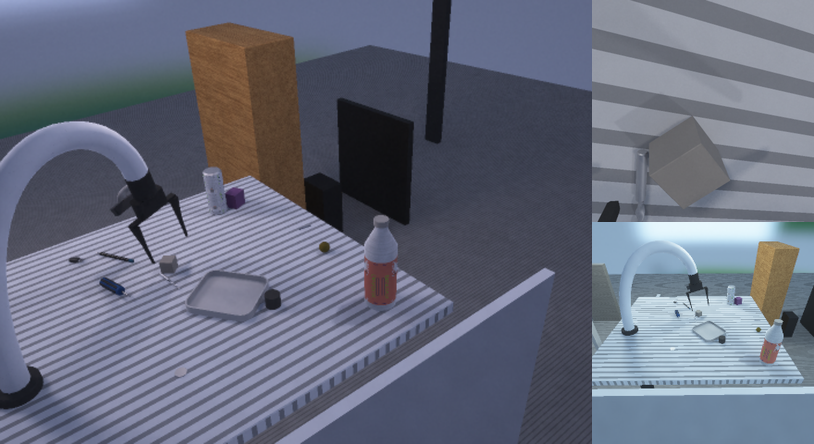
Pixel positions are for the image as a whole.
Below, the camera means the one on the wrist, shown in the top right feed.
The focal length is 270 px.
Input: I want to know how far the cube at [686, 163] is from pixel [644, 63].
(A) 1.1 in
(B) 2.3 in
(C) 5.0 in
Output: (B)
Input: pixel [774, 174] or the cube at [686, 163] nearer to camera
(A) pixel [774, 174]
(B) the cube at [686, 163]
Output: (B)
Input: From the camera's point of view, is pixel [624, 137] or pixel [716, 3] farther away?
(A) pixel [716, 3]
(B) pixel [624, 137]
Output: (B)
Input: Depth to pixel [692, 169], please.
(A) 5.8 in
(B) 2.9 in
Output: (A)
